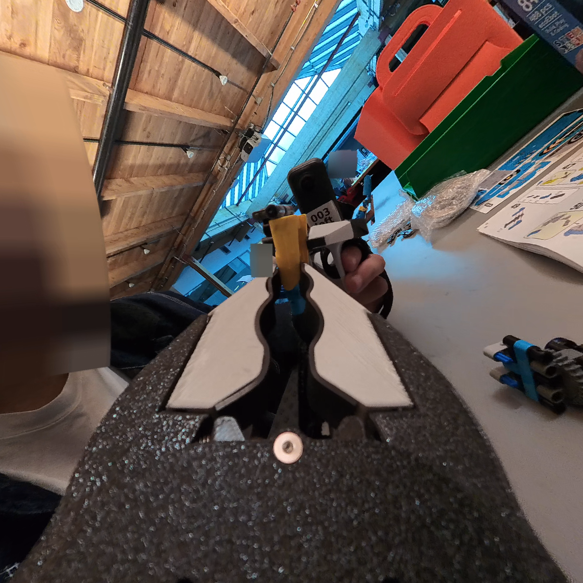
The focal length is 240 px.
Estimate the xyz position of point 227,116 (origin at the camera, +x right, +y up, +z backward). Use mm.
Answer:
(-1166, 3199, -4463)

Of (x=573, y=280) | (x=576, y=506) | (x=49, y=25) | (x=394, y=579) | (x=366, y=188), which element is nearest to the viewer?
(x=394, y=579)

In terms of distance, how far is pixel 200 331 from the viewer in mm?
87

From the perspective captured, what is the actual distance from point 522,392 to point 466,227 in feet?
0.929

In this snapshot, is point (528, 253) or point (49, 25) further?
point (49, 25)

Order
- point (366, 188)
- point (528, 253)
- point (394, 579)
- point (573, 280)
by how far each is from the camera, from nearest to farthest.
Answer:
point (394, 579) → point (573, 280) → point (528, 253) → point (366, 188)

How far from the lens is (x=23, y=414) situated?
0.262 meters

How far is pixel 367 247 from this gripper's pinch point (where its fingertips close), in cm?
13.1

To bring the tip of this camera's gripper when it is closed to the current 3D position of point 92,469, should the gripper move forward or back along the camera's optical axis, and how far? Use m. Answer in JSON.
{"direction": "back", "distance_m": 0.100}

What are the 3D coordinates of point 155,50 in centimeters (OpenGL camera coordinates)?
(-153.8, 271.5, -275.6)

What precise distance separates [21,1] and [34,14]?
9.5 centimetres

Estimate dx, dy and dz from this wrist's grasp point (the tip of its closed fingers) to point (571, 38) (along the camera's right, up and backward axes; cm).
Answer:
(36.0, 30.9, -16.1)

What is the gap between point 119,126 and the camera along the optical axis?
3.029 meters

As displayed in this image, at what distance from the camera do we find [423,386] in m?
0.068

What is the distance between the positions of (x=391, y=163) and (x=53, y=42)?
308.5 cm

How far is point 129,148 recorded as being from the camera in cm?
338.0

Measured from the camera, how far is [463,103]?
55.4 cm

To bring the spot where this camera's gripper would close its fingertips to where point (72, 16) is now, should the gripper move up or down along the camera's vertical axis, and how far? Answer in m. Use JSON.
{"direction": "up", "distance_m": 2.259}

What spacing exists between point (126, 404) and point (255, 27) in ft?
17.205

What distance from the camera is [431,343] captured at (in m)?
0.250

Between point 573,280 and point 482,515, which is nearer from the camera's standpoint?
point 482,515

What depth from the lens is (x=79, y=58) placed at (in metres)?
2.256

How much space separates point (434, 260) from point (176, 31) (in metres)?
4.076

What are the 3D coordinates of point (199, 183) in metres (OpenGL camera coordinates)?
(-1.842, 2.178, -4.921)

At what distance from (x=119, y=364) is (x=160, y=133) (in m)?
4.415

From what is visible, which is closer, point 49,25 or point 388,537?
point 388,537

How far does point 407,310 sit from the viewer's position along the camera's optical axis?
327 mm
